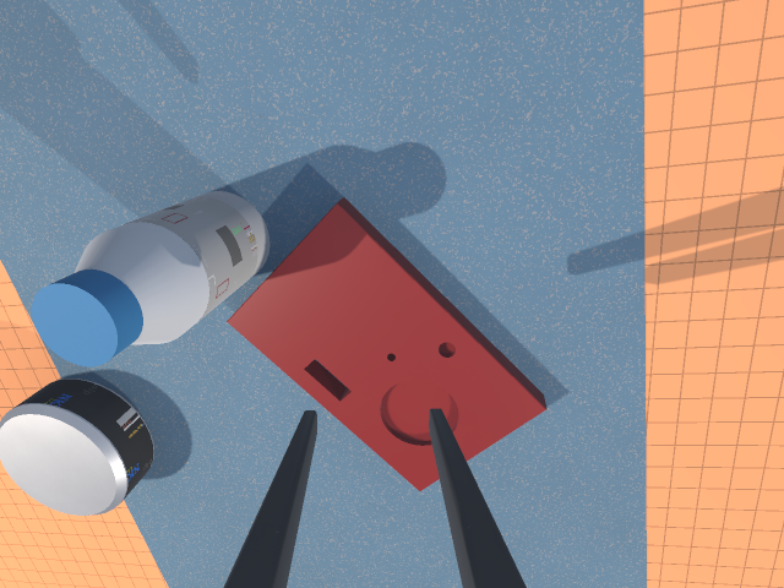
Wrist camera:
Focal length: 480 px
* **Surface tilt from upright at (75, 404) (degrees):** 0 deg
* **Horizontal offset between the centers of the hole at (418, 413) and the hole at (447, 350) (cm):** 4cm
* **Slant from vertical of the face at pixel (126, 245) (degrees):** 28 deg
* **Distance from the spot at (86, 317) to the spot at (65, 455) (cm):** 18cm
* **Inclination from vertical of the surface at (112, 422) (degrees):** 0 deg
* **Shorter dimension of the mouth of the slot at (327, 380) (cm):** 1cm
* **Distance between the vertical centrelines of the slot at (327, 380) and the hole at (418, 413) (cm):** 5cm
